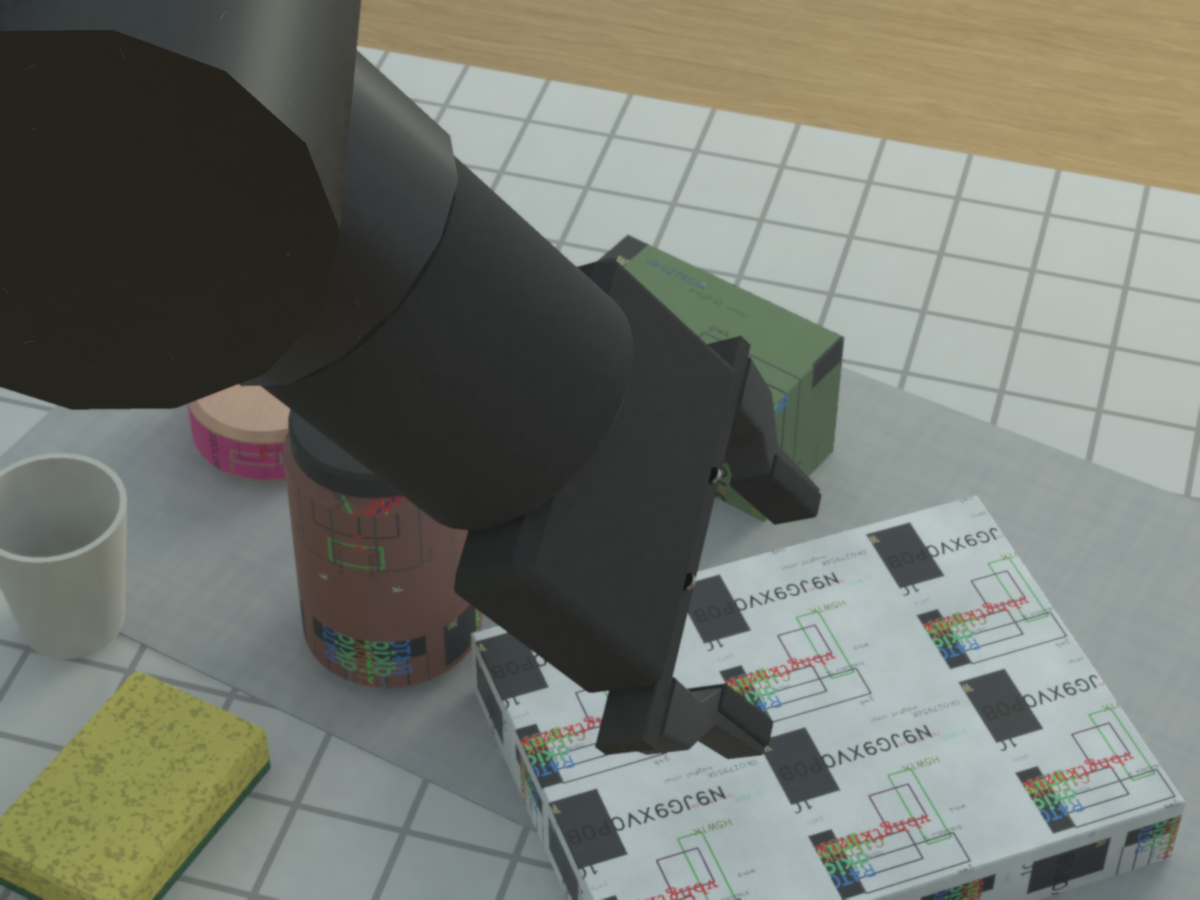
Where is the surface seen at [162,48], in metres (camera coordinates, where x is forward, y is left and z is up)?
(0.501, 0.086, 0.079)

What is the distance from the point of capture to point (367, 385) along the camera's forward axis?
598mm

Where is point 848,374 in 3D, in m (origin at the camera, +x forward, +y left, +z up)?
(1.346, -0.132, 0.040)

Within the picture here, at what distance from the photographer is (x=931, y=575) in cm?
118.6

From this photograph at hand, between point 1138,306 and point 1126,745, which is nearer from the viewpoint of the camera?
point 1126,745

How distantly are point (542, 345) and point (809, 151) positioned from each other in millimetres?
895

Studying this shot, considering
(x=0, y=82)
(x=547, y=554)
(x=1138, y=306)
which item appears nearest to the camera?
(x=0, y=82)

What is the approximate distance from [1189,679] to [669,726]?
58.6 centimetres

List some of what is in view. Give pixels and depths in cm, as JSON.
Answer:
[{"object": "box", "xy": [871, 740], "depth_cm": 111.5}]

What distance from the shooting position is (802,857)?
1.069m

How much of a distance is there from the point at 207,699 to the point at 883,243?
48.0 cm

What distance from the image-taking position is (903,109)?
2.633 metres

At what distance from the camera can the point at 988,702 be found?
3.711 ft

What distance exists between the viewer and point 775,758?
3.633 feet

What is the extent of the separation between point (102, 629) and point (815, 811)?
350 mm

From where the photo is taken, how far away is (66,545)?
3.990 feet

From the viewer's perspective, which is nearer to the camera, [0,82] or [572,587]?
[0,82]

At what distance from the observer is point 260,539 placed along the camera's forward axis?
49.46 inches
